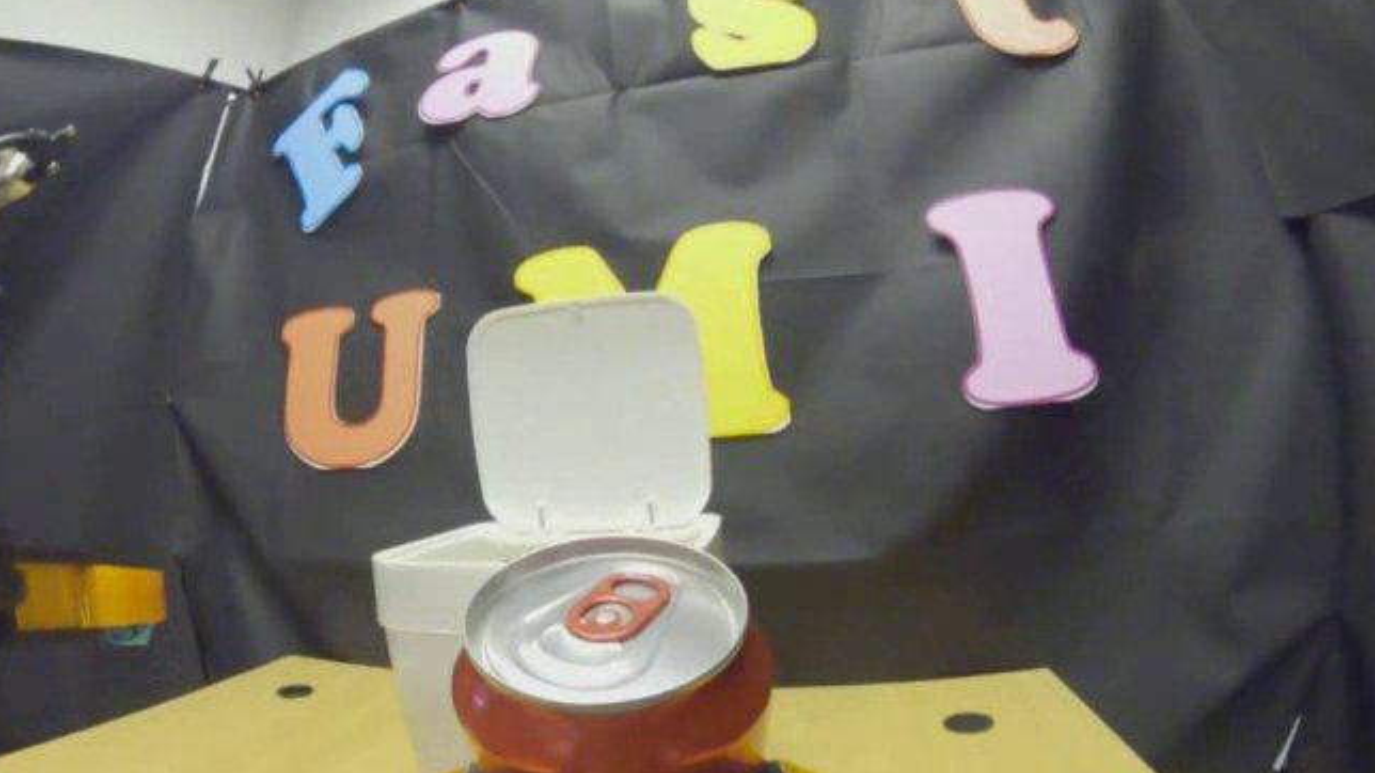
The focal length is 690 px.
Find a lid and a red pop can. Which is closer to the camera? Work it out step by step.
Lid: at (592, 406), depth ≈ 53.5 cm
Red pop can: at (611, 669), depth ≈ 10.5 cm
Compare the depths: 10.5 < 53.5
Answer: red pop can
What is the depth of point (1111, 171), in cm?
61.1
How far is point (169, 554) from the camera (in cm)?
103.9
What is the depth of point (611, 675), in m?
0.104
